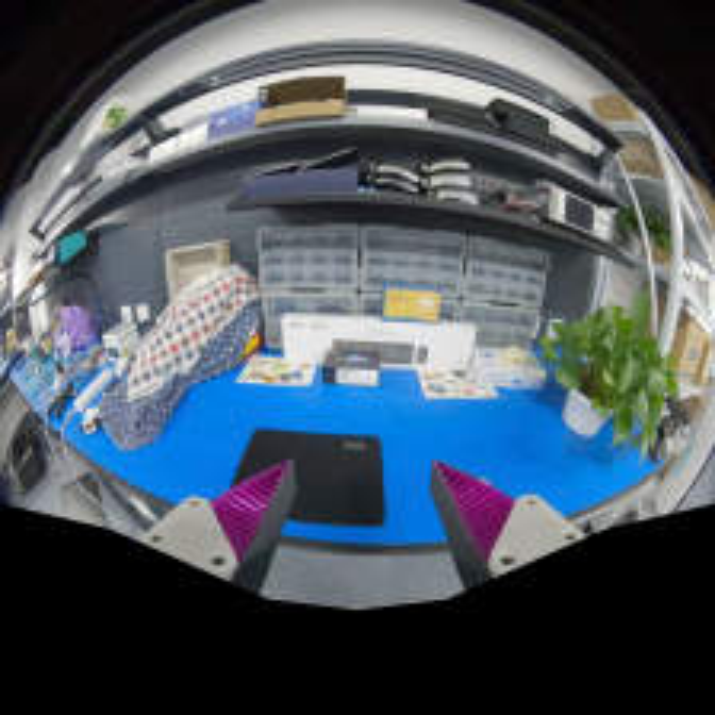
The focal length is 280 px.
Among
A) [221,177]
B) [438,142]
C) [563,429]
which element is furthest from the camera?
[221,177]

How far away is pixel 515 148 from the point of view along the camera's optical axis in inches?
19.76

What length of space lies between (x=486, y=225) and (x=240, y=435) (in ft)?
3.074

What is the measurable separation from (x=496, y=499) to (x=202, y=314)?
77.4 centimetres

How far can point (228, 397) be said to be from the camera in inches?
25.51

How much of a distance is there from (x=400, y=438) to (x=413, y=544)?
0.236m

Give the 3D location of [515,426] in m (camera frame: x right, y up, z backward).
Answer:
(0.369, -0.163, -0.567)

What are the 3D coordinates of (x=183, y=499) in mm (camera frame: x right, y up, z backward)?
(-304, -249, -365)

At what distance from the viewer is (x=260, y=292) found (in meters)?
0.841

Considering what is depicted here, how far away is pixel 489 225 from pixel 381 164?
1.430 feet

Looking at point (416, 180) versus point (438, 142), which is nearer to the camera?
point (416, 180)

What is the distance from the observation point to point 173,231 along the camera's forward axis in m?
0.852

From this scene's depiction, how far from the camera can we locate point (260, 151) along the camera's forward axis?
707 millimetres

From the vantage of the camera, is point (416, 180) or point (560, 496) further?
point (416, 180)

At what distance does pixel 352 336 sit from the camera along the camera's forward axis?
29.89 inches

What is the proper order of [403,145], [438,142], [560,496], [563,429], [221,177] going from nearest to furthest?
[560,496] < [563,429] < [438,142] < [403,145] < [221,177]

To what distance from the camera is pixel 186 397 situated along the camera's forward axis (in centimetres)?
63.2

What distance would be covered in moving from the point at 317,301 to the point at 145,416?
56.1 centimetres

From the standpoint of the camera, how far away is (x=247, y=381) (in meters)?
0.713

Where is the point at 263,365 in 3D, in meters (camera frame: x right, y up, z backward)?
(-0.280, -0.026, -0.794)

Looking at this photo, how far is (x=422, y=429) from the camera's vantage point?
57.2 centimetres

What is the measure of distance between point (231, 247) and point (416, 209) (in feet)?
2.136

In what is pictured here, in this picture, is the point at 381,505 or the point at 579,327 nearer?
the point at 381,505
